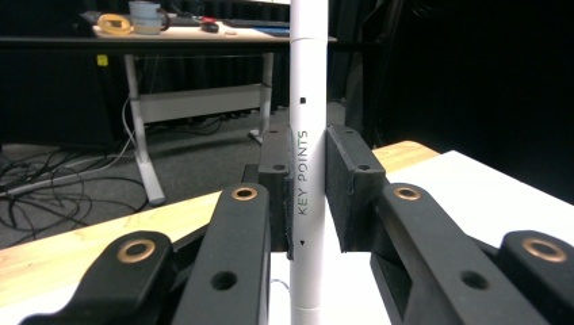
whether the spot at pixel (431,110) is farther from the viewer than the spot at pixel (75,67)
nope
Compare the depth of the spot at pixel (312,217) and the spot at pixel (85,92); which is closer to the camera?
spot at pixel (312,217)
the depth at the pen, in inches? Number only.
4.4
